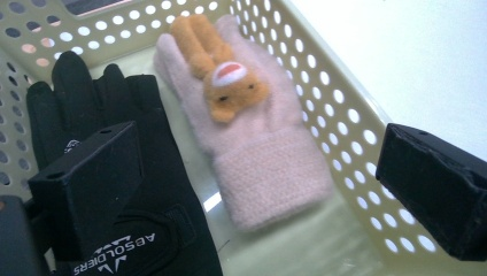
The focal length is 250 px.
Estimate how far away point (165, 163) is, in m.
0.164
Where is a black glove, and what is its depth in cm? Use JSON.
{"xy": [160, 244], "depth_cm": 14.1}
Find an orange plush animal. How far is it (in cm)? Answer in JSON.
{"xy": [236, 90], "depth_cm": 15.9}
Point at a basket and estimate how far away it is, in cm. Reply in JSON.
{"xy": [357, 236], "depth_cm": 17.8}
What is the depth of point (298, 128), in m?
0.173
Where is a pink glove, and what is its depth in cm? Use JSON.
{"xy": [269, 163], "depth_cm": 15.9}
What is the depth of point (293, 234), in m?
0.179
